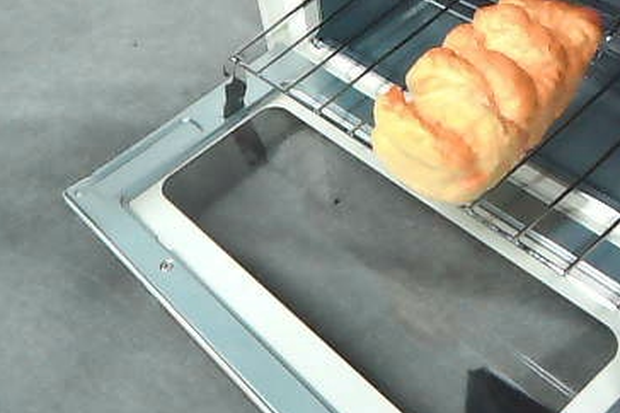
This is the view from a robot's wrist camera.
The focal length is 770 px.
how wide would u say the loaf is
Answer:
5.9 cm
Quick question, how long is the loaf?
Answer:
10.3 cm
